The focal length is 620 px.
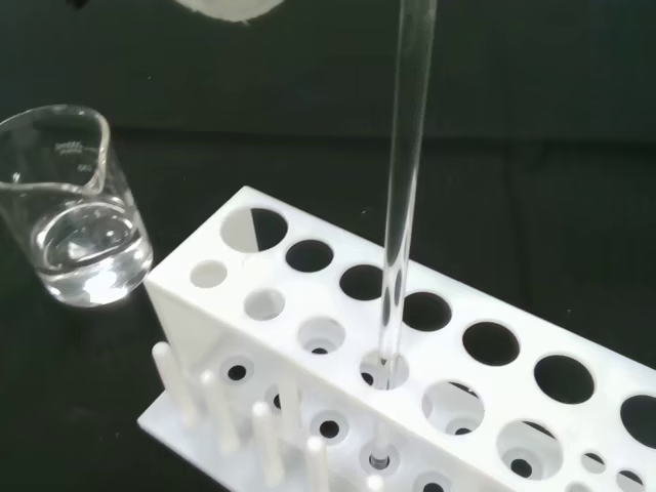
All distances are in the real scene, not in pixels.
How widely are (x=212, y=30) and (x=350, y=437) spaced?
0.418m

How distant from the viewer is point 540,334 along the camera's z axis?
0.243m

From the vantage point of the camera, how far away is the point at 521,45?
0.549 m

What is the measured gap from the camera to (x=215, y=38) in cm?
57.0

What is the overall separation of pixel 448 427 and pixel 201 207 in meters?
0.219

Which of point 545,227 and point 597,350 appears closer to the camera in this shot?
point 597,350

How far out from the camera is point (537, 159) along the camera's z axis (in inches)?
17.62

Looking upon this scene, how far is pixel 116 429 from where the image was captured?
31.8cm

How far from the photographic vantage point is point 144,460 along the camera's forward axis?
12.08 inches

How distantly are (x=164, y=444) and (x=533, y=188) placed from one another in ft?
0.934

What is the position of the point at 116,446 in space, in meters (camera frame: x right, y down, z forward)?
(-0.106, 0.099, 0.312)

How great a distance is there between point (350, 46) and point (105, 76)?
0.211m

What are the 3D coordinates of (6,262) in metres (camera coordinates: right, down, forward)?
(-0.202, 0.010, 0.395)

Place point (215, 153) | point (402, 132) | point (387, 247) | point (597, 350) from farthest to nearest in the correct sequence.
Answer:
point (215, 153) > point (597, 350) > point (387, 247) > point (402, 132)

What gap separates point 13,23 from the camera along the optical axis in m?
0.597

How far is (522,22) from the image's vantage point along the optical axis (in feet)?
1.887

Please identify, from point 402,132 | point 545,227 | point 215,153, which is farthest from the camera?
point 215,153

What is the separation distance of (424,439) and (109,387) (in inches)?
7.49

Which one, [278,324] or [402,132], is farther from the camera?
[278,324]

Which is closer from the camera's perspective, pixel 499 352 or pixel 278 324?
pixel 278 324

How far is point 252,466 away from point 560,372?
0.166 metres

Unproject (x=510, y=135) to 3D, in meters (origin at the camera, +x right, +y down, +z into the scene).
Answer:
(0.133, -0.083, 0.466)

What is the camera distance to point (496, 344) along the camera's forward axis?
344 millimetres
